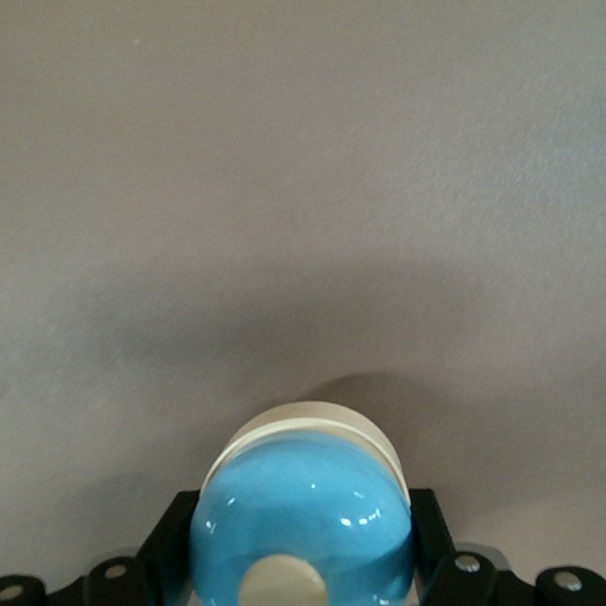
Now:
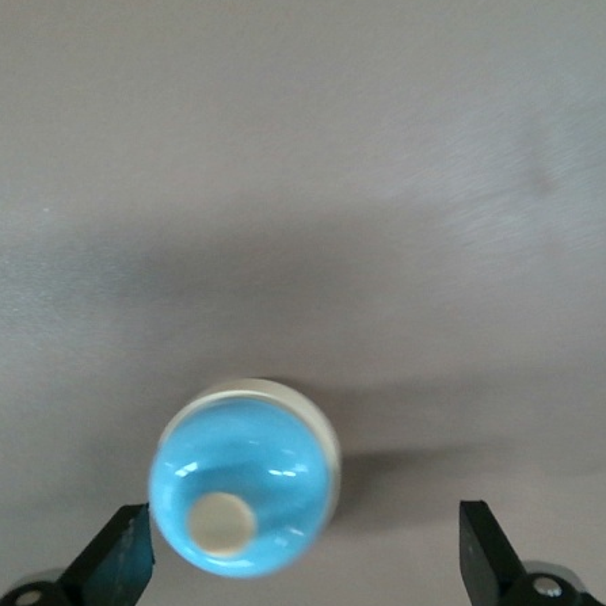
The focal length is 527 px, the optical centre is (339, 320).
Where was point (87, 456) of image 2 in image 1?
[194, 322]
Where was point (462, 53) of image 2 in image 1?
out of view
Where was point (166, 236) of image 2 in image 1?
[267, 56]
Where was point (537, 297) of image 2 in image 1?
out of view
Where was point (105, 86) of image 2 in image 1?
out of view
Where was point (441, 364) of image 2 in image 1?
[589, 161]
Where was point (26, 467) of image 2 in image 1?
[127, 344]
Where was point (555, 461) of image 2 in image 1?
out of view
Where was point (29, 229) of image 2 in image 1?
[118, 70]
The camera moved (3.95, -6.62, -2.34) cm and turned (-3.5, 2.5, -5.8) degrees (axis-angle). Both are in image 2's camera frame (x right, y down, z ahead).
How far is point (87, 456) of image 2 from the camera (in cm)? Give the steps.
Match in image 1: (194, 322)
Lens distortion: small
Corrected for the turn = (194, 322) rotated by (3.5, -2.5, 5.8) degrees = (171, 274)
Disparity in y = 274 - 456 = -182 px
Pixels from centre = 274 - 320 = -46 px
Depth = (focal length * move down - pixels from centre * move ahead) / disparity = (527 * (-6.62) - (-46) * (-2.34)) / (-182) = (-3488.74 - 107.64) / (-182) = -3596.38 / (-182) = 19.8 cm
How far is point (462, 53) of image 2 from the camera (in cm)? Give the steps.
Match in image 1: out of view, so can't triangulate
Depth by eye ≈ 16.7 cm
